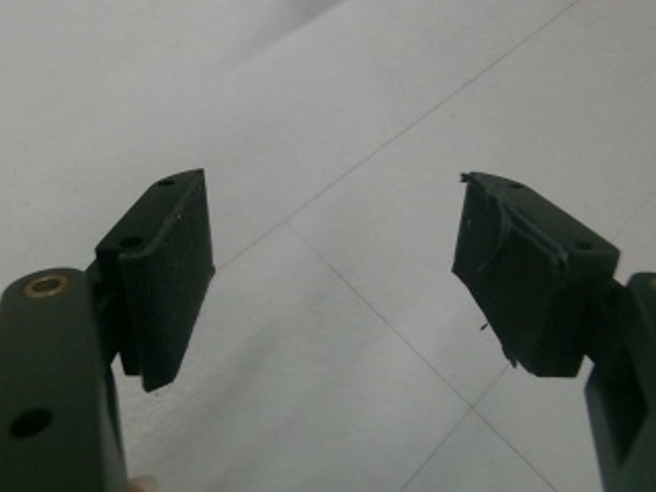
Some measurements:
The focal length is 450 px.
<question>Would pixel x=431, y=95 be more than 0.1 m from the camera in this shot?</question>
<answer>Yes</answer>
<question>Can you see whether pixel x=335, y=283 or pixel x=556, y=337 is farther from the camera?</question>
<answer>Pixel x=335, y=283</answer>
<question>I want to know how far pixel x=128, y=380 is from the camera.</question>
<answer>Roughly 0.140 m</answer>
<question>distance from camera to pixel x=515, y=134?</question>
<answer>Roughly 0.202 m</answer>
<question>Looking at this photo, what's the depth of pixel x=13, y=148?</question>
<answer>Roughly 0.176 m</answer>
